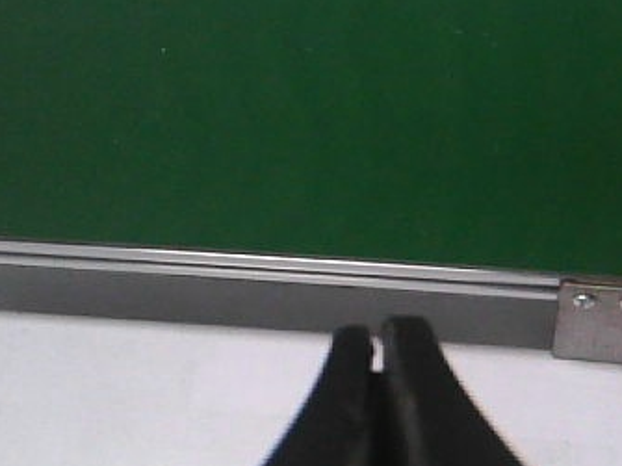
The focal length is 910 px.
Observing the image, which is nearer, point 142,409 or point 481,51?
point 481,51

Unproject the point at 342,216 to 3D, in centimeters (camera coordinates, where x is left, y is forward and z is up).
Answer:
(-1.2, 33.7, 0.6)

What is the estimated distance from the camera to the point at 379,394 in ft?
0.309

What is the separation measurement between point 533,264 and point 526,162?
42mm

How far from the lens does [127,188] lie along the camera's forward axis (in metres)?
0.359

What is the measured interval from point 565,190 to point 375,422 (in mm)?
254

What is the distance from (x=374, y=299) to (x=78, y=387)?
0.138 metres

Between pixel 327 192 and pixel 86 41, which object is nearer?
pixel 327 192

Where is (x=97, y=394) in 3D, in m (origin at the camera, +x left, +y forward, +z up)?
(0.088, 0.398, -0.066)

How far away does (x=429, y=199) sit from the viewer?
0.335m

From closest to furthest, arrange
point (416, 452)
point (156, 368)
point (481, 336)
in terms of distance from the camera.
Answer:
1. point (416, 452)
2. point (481, 336)
3. point (156, 368)

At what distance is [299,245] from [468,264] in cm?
6.1

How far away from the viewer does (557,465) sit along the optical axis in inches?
13.87

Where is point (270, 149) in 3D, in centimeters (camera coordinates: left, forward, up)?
(1.6, 35.7, 3.3)

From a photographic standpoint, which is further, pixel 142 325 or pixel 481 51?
pixel 142 325

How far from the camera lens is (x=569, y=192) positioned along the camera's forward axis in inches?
12.86

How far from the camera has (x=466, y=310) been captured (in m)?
0.348

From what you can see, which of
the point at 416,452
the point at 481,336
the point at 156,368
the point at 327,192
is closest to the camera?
the point at 416,452

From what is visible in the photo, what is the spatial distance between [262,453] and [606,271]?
0.154 metres

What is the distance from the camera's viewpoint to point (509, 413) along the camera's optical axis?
0.365m

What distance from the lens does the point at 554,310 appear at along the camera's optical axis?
0.331 meters

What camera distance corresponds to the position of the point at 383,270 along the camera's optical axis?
327 millimetres
